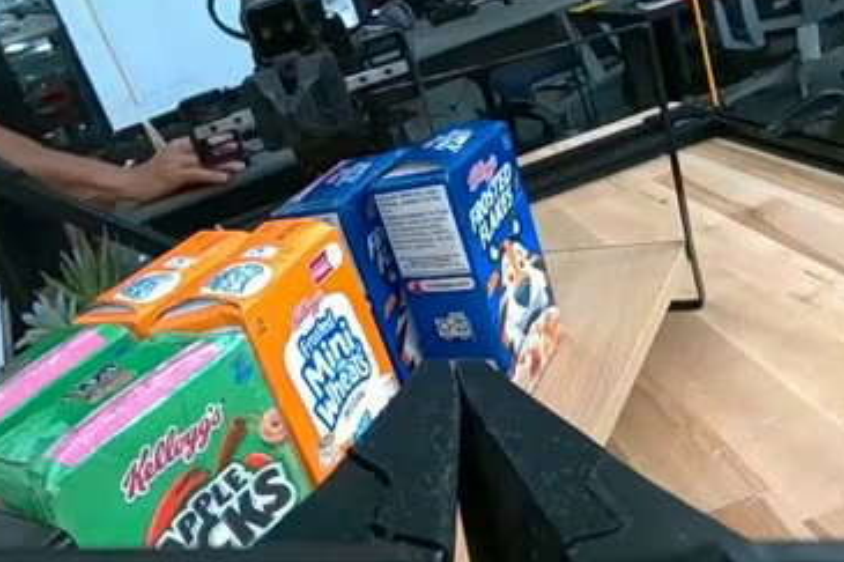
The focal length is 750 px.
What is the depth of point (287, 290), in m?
0.268
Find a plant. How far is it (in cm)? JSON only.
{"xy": [100, 262], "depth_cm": 69.3}
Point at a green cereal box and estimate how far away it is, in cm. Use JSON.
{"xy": [167, 475], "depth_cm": 21.5}
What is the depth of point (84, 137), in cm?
346.1
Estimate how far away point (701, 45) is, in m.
2.619
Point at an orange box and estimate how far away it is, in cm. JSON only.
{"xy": [285, 294], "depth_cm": 26.7}
